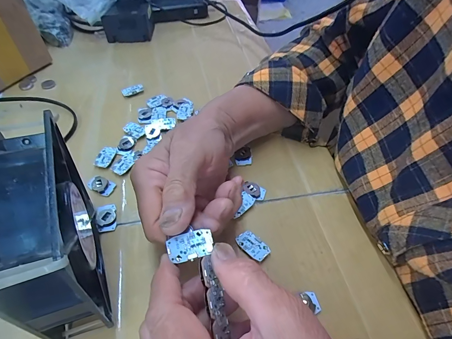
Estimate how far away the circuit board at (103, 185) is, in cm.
28.7
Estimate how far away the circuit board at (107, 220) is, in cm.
26.5
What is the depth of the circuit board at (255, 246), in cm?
24.5
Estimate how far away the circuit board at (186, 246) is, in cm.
17.8
